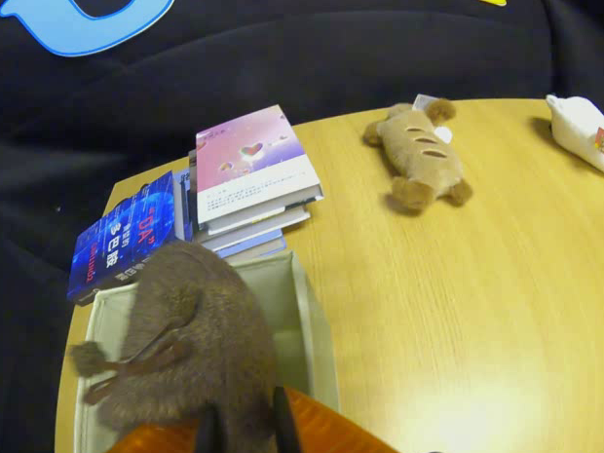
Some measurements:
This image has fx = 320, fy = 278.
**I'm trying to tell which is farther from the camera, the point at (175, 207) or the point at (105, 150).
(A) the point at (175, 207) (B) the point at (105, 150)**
B

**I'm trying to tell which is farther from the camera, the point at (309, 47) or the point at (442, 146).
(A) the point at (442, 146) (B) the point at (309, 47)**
B

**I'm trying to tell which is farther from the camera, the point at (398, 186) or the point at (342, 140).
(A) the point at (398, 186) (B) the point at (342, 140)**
B

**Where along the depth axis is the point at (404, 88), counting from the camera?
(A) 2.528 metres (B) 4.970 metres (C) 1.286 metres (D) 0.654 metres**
D

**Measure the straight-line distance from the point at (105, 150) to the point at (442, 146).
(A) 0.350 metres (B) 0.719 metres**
B

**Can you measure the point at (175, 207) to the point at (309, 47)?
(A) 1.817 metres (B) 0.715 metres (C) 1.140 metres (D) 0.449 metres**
D

